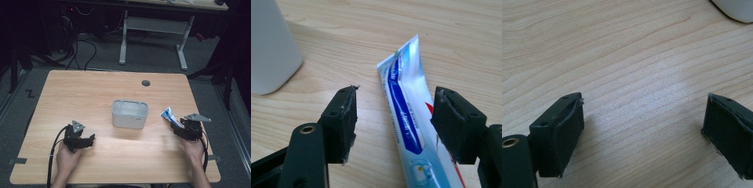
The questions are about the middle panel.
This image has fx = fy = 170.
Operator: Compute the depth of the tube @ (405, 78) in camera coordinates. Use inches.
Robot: 6.1 in or so.
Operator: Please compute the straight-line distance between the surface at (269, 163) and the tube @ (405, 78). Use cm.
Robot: I'd say 12.1 cm.
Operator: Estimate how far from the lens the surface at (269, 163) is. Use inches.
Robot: 2.5 in, roughly.
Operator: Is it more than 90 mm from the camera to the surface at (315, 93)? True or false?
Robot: true
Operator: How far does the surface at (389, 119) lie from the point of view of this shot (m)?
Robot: It's 0.168 m away.
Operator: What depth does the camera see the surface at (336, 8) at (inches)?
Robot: Maybe 11.0 in.
